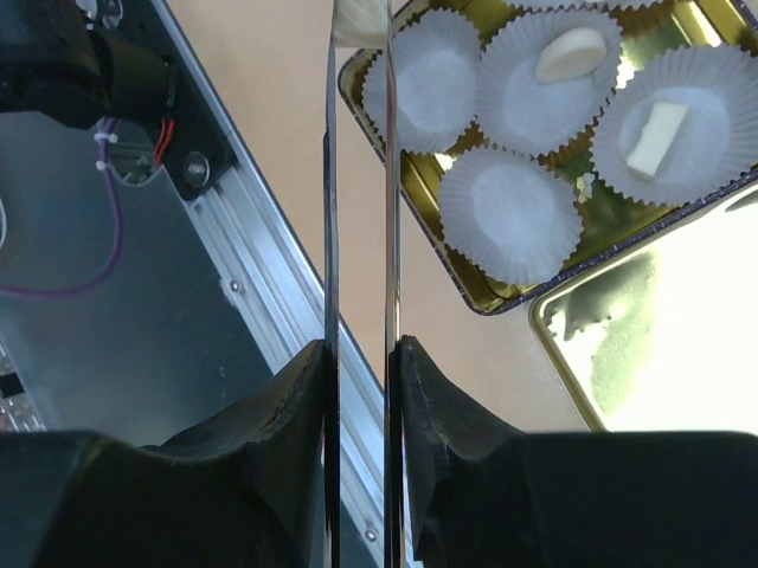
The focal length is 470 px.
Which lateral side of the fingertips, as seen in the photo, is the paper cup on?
right
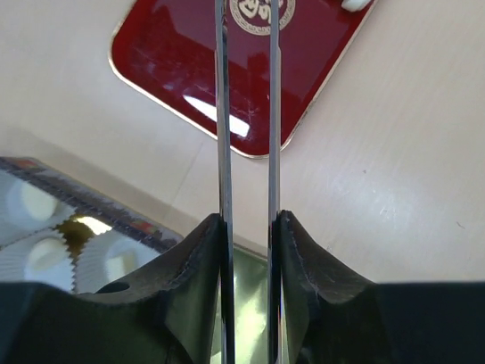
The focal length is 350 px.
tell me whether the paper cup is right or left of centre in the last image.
left
